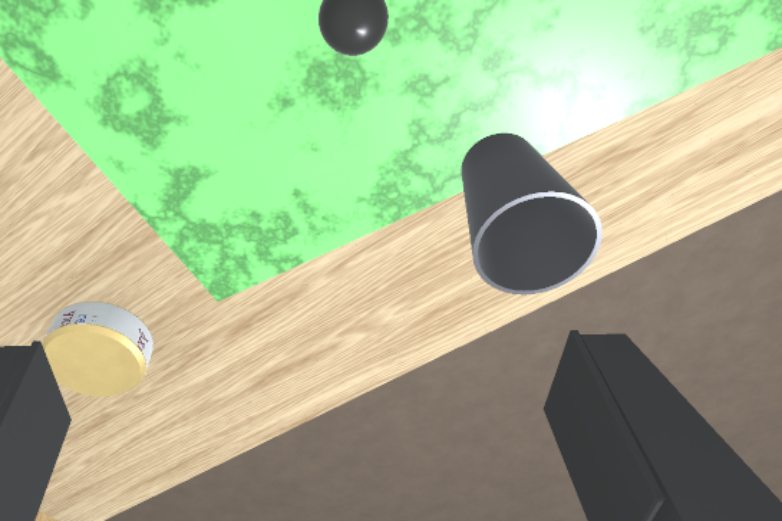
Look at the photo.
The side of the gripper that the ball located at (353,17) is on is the right.
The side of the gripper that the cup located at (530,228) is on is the right.
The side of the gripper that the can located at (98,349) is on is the left.
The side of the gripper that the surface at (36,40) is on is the left.
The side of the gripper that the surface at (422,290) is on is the right.
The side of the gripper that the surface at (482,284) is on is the right.
